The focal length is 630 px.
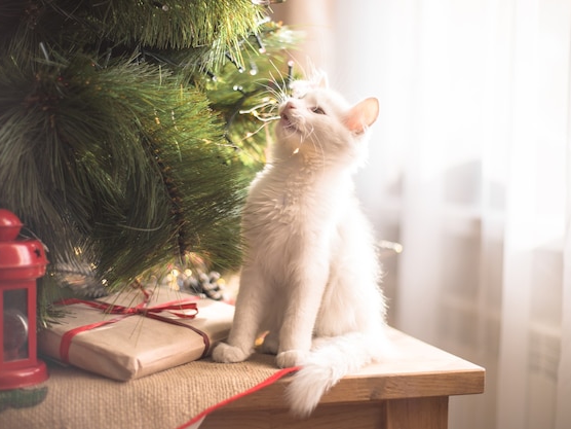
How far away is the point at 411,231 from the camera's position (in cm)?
145

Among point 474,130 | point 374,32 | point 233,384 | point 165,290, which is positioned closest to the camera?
point 233,384

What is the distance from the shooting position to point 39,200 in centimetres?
64

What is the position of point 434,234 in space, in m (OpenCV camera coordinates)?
(0.33, 0.04, 1.41)

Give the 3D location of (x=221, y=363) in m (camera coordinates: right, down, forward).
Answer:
(-0.08, 0.20, 0.83)

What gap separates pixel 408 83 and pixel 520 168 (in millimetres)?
418

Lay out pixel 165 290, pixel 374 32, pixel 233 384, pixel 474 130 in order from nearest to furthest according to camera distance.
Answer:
1. pixel 233 384
2. pixel 165 290
3. pixel 474 130
4. pixel 374 32

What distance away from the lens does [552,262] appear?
1.15 m

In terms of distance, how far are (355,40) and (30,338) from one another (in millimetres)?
1172

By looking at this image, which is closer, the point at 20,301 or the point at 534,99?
the point at 20,301

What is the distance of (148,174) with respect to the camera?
2.29 feet

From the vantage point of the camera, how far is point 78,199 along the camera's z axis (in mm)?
702

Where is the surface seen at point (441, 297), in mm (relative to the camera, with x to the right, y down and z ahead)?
(348, 186, 1413)

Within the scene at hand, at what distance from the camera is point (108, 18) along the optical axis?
29.4 inches

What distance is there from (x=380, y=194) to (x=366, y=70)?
0.31 meters

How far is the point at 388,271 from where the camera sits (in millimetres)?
1589

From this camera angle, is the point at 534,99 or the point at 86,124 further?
the point at 534,99

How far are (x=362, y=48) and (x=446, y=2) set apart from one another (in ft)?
0.90

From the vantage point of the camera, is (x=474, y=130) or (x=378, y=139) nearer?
(x=474, y=130)

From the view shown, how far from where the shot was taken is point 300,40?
1200 mm

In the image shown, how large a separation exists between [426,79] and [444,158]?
184 millimetres

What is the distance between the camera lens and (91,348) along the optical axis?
75 centimetres

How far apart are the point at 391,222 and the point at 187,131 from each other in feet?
3.13
